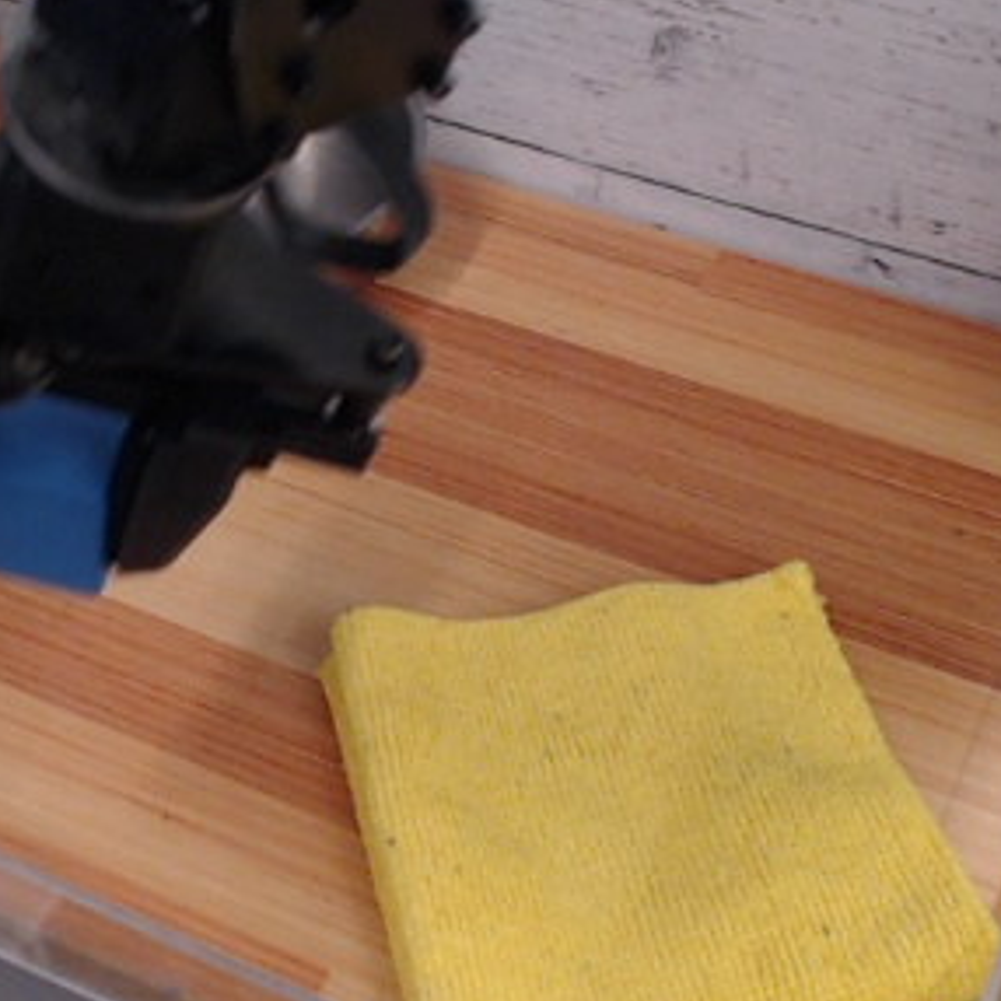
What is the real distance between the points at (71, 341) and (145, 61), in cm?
6.6
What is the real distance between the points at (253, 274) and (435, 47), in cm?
6.7
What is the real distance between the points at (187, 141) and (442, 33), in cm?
3.5
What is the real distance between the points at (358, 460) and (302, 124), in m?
0.090
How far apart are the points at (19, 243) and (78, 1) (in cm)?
4.3
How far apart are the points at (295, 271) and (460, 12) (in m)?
0.072
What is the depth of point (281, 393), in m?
0.338
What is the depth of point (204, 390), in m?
0.335
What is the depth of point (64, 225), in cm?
29.1
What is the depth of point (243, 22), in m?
0.236
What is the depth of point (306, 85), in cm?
25.7
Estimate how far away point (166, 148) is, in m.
0.268
